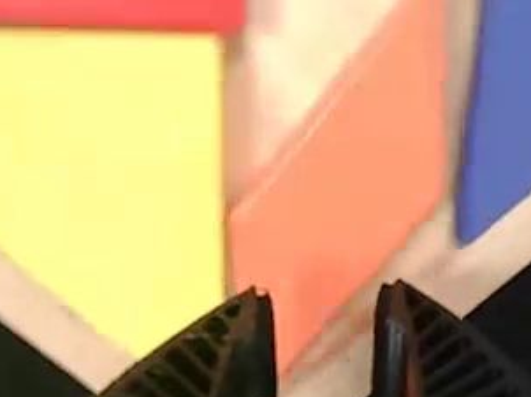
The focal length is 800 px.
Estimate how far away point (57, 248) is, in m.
0.136
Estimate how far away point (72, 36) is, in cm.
12.5
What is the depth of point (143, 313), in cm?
14.2
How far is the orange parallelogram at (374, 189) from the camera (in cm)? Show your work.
True size ≈ 2.7 cm
Endpoints: (300, 128), (418, 225)
Apparent size = sqrt((418 - 300)^2 + (225 - 128)^2) = 153 px
Distance from the camera = focal length * true size / apparent size = 800 * 2.7 / 153 = 14.1 cm
